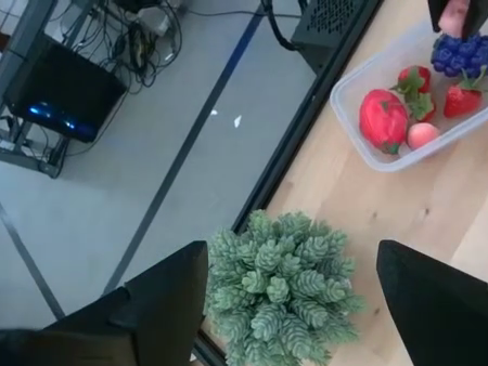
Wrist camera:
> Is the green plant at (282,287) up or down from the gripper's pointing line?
Down
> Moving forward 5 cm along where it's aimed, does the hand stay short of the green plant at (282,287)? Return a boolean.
True
